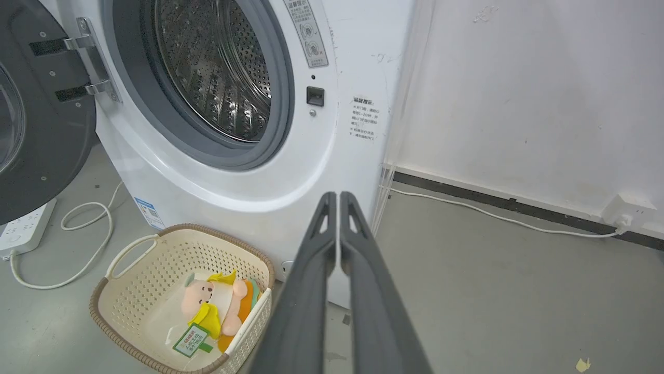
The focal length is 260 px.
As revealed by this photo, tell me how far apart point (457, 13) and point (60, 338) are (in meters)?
1.163

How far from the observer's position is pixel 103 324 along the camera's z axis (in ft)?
1.237

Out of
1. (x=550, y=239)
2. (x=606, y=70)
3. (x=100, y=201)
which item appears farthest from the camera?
(x=100, y=201)

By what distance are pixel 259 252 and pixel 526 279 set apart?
68.3cm

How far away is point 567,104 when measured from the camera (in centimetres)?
62.0

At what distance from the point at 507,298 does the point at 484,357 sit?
0.566 ft

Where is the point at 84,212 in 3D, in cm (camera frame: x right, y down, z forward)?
(-79.2, 9.1, 79.6)

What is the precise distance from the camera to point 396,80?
251 millimetres

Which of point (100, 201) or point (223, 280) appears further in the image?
point (100, 201)

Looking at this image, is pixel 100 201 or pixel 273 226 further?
pixel 100 201

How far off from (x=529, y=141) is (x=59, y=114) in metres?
1.059

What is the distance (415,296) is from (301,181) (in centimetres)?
43.5

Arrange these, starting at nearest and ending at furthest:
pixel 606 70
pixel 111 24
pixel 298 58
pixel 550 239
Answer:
pixel 298 58 → pixel 111 24 → pixel 606 70 → pixel 550 239

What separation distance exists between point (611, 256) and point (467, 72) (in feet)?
2.239

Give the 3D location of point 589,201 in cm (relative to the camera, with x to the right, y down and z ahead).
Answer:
(77.6, 5.1, 72.9)

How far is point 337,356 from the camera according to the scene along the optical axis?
0.512m

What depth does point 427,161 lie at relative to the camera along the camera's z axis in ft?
2.824

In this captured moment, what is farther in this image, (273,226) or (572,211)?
(572,211)

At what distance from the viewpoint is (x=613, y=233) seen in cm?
73.0

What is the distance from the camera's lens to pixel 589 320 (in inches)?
22.21

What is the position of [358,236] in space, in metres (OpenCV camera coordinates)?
(0.009, 0.017, 0.085)

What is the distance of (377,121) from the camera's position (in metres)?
0.282

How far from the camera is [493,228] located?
784 mm
